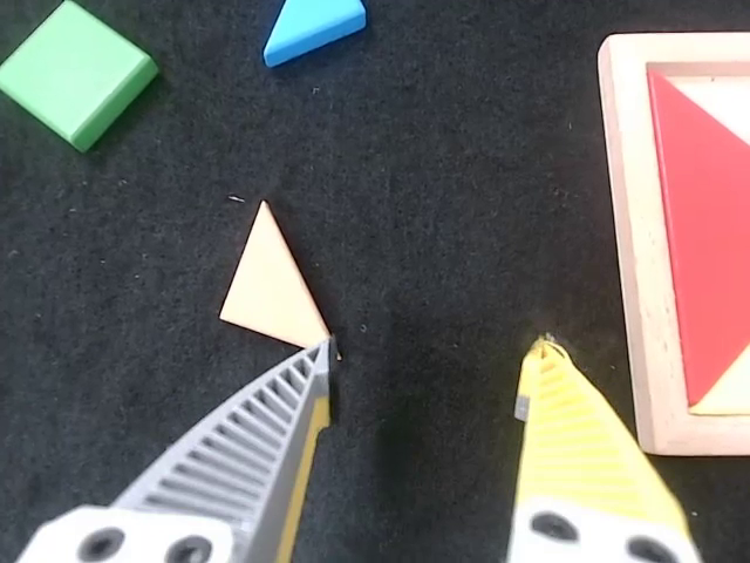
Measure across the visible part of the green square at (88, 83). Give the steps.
True span ≈ 3.6 cm
Edge pixels: (29, 38), (122, 109)
Span in the image = √((122 - 29)² + (109 - 38)²) = 117 px
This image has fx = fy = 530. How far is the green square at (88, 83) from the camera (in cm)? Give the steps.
Depth = focal length × true span / span in the image = 530 × 3.6 / 117 = 16.3 cm
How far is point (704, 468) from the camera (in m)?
0.138
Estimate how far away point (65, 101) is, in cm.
15.6
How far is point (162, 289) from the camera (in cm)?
15.3
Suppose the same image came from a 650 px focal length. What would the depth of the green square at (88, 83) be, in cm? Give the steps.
Depth = focal length × true span / span in the image = 650 × 3.6 / 117 = 20.0 cm
